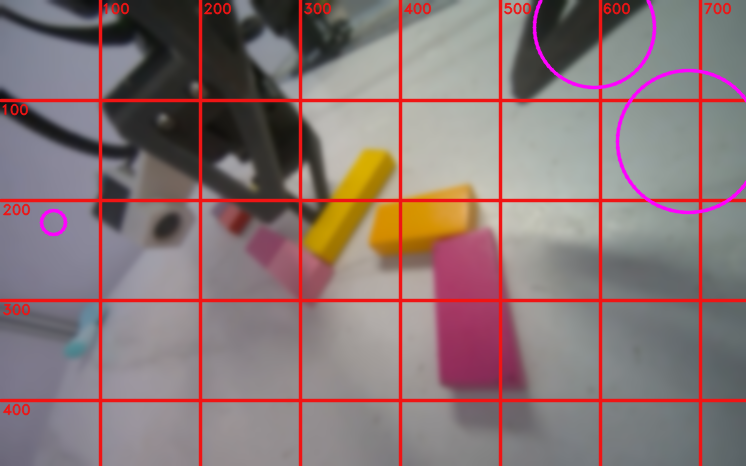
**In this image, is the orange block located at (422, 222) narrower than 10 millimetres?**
no

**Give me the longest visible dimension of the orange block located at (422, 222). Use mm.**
approx. 63 millimetres

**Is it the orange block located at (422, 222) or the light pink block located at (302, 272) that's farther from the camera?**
the light pink block

